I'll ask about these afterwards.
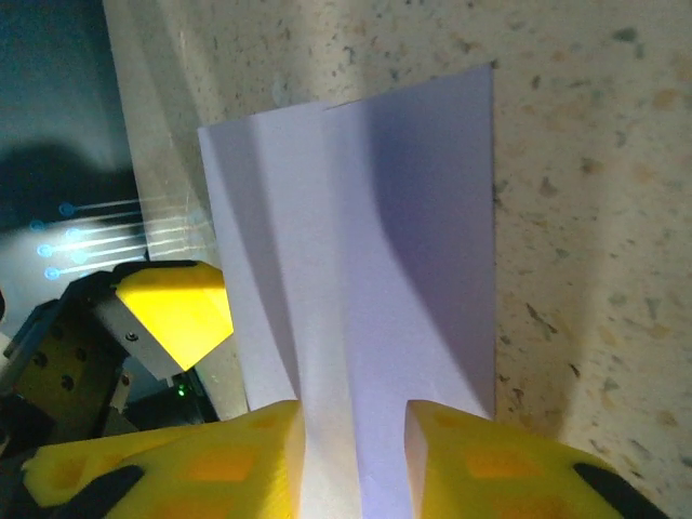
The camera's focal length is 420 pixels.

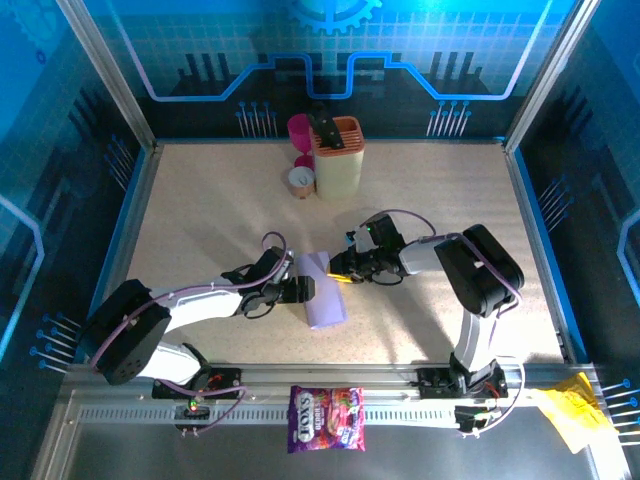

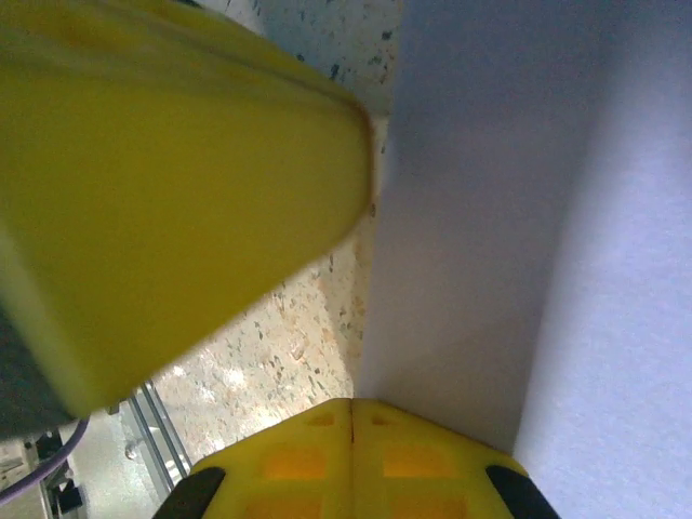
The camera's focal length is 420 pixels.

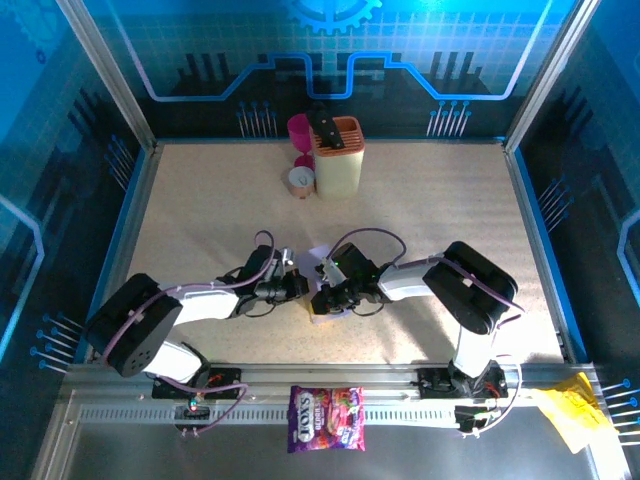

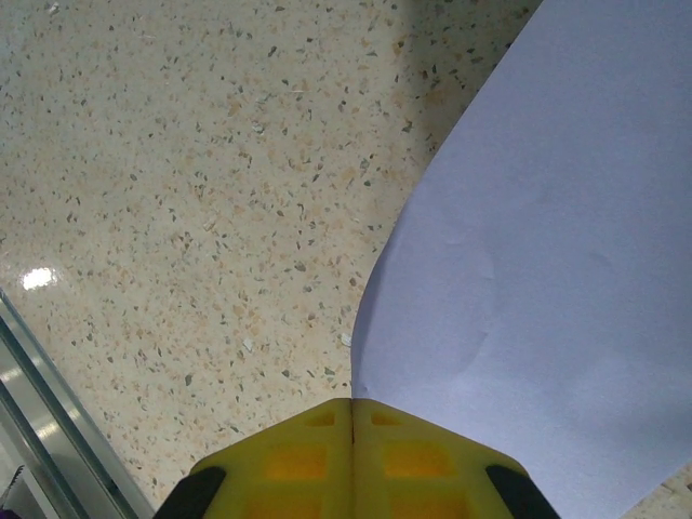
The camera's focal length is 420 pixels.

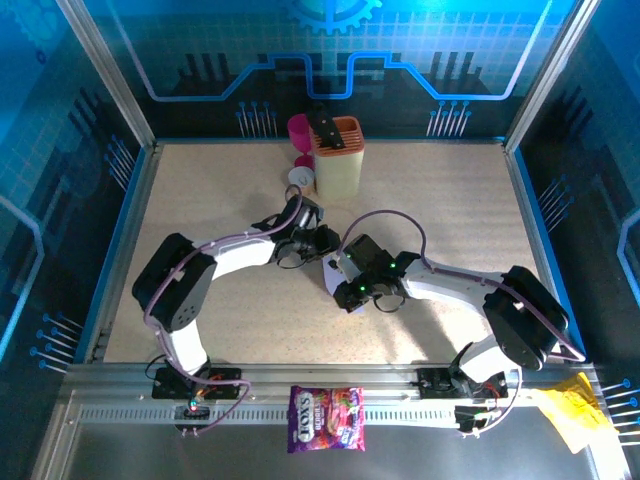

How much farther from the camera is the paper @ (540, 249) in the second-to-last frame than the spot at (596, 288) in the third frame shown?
55 mm
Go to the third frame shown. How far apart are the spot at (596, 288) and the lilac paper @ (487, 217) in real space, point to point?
18 mm
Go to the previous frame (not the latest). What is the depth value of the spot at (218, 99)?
161 mm
